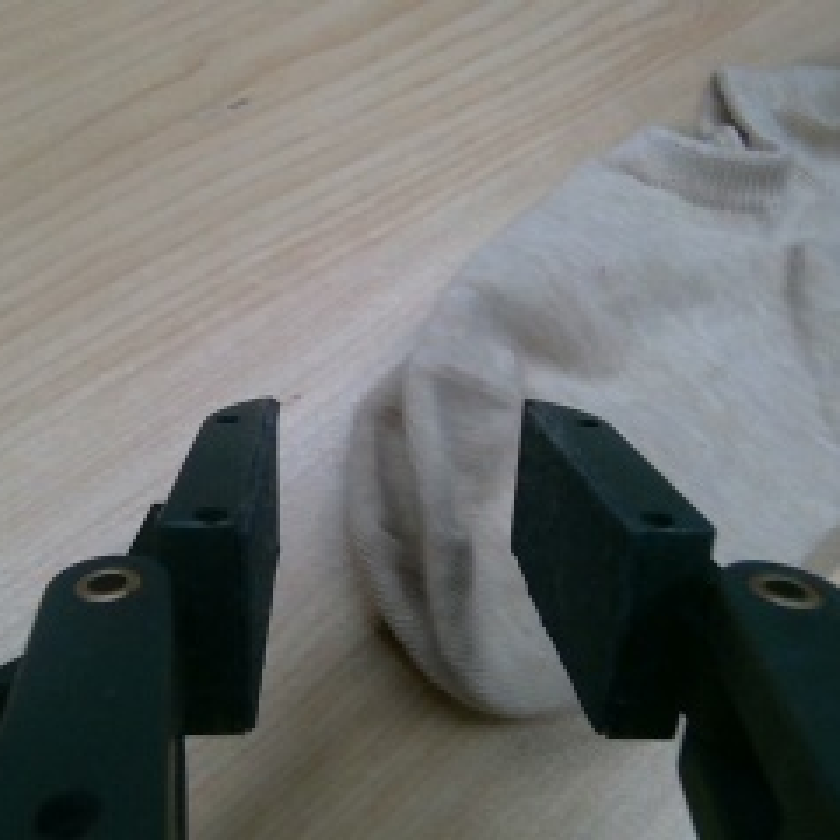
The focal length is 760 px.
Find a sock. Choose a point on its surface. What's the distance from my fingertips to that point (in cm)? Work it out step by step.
Where the fingertips would meet: pixel (394, 463), depth ≈ 11.2 cm
Sock: pixel (750, 292), depth ≈ 16.7 cm
Ahead = object depth - fingertip depth = 16.7 - 11.2 = 5.5 cm
Right of the fingertips ≈ 8.4 cm
Down from the fingertips ≈ -3.5 cm
Total distance = √(ahead² + right² + down²) = √(5.5² + 8.4² + (-3.5)²) = 10.6 cm
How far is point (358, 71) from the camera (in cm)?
21.0
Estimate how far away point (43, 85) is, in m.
0.206
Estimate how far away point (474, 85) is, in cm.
20.8
